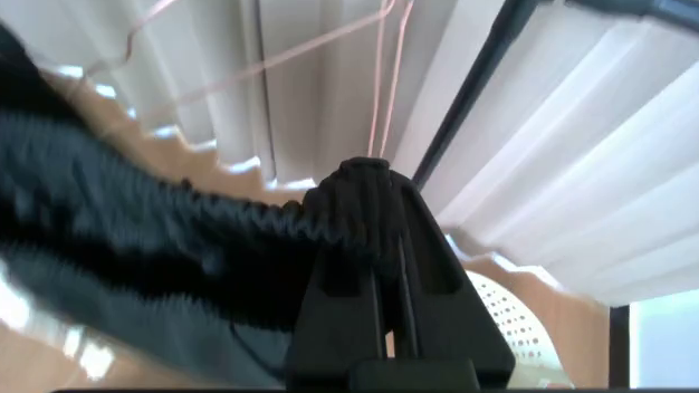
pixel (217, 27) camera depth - 0.937 m.
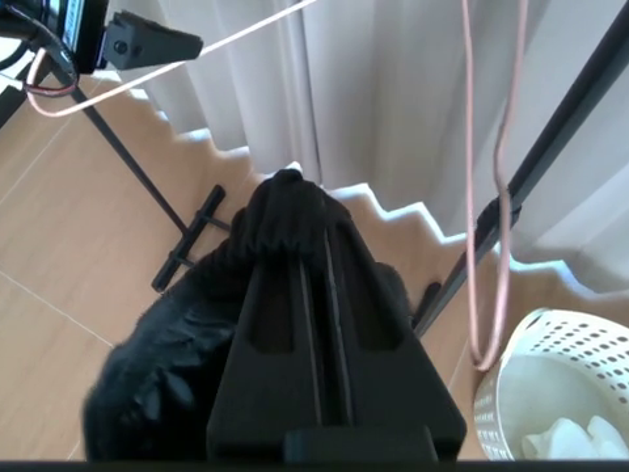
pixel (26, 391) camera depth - 1.211 m.
